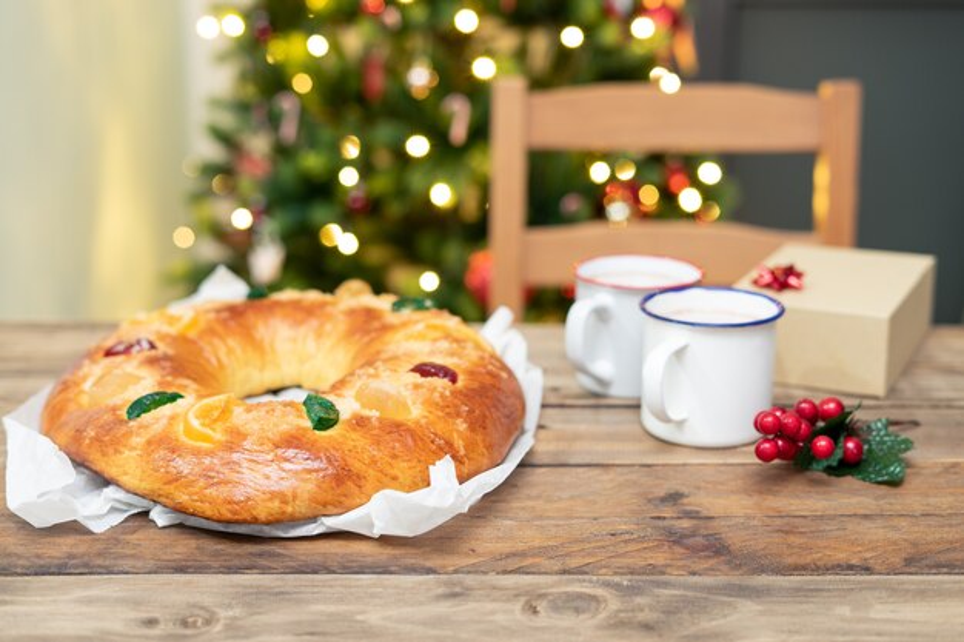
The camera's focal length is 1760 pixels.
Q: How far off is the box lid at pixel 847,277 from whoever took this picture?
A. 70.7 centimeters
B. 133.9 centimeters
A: B. 133.9 centimeters
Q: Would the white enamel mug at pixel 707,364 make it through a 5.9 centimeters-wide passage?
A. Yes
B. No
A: B. No
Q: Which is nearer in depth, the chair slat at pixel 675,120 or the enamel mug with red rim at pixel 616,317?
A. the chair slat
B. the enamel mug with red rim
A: B. the enamel mug with red rim
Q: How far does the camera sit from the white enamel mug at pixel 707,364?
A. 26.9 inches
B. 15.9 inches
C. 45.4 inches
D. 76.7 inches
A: C. 45.4 inches
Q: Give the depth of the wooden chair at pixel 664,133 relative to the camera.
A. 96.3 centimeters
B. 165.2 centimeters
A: B. 165.2 centimeters
